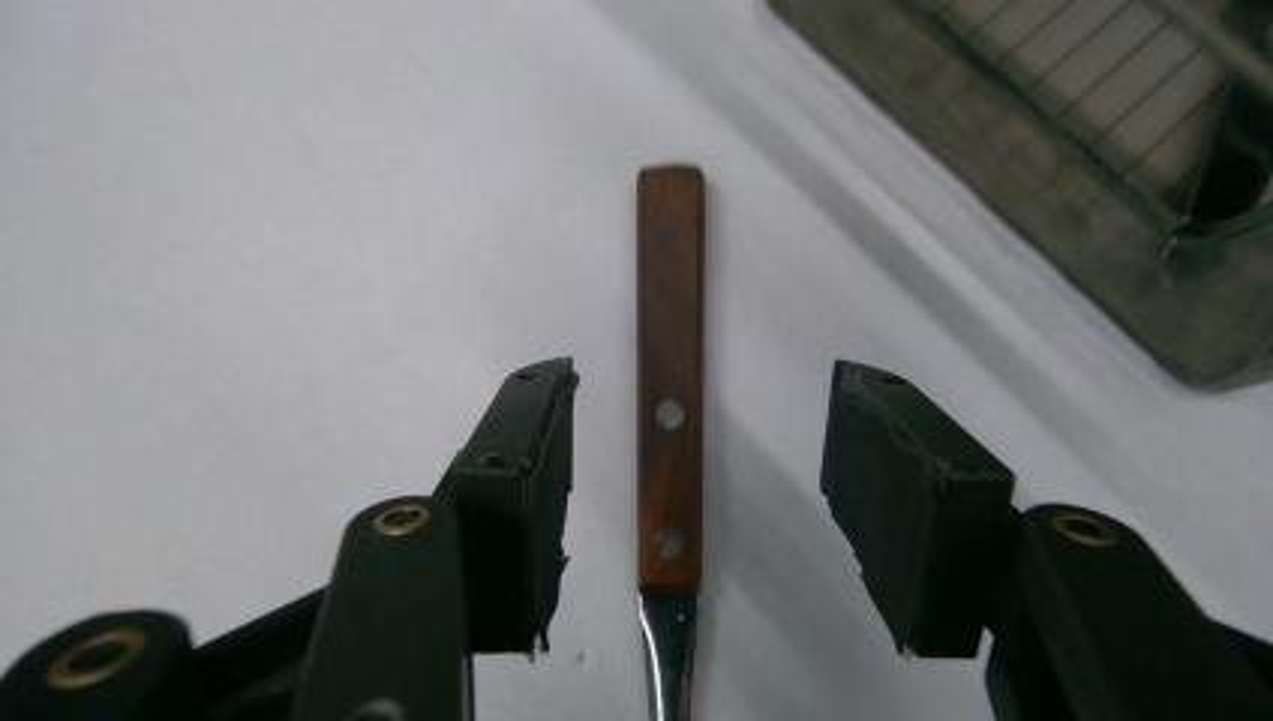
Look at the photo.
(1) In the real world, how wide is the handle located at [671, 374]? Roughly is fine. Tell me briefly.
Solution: Looks like 14 millimeters.
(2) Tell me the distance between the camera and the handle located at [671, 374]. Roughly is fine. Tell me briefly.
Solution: The camera is 145 millimeters from the handle located at [671, 374].
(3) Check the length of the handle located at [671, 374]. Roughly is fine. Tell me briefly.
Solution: About 95 millimeters, I think.
